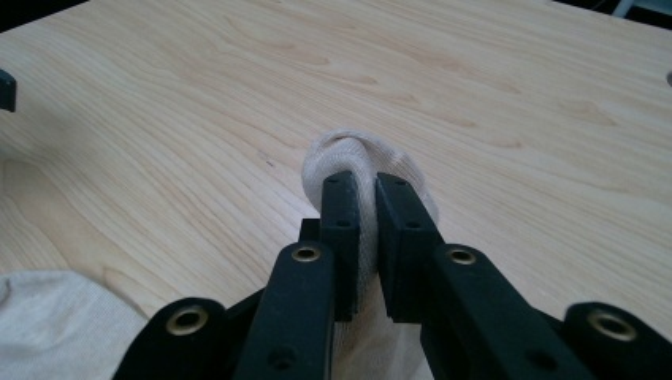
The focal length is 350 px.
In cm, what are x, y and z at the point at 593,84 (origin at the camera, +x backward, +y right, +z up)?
(-27.2, 20.6, 8.4)

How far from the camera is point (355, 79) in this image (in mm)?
282

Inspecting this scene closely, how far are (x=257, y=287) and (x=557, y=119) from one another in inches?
9.26

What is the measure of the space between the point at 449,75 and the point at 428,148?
90 mm

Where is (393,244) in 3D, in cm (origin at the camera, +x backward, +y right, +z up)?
(-7.6, 1.3, -1.2)

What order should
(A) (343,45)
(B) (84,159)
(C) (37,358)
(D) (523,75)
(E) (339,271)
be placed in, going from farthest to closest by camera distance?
1. (A) (343,45)
2. (D) (523,75)
3. (B) (84,159)
4. (C) (37,358)
5. (E) (339,271)

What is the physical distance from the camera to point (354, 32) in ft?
1.079

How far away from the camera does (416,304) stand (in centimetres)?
7.6

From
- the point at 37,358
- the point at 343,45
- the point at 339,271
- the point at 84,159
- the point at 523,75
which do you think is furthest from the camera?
the point at 343,45

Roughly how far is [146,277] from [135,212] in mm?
46

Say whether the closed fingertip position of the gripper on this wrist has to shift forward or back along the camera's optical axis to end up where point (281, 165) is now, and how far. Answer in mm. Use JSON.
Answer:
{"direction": "forward", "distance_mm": 112}

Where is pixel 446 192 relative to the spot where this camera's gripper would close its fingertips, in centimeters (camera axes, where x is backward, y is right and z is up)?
(-9.6, 5.8, 0.5)

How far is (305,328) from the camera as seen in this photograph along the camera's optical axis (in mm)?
50

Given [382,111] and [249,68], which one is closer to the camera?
[382,111]

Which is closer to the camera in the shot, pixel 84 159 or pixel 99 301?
pixel 99 301

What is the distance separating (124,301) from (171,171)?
0.280 ft

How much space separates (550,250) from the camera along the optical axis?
18.3 cm

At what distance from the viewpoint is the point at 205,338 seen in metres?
0.053

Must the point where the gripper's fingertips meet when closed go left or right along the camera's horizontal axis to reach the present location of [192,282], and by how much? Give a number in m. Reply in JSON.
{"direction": "left", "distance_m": 0.082}

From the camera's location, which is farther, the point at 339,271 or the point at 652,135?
the point at 652,135

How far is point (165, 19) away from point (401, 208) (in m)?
0.377

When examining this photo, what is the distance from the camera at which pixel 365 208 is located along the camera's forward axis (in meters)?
0.095

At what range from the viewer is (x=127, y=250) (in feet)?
0.614

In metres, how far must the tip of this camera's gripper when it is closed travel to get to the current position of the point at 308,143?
0.133

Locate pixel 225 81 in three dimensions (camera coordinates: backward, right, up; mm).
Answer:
(-284, -90, 89)

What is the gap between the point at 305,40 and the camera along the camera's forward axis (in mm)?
322

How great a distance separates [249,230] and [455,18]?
299mm
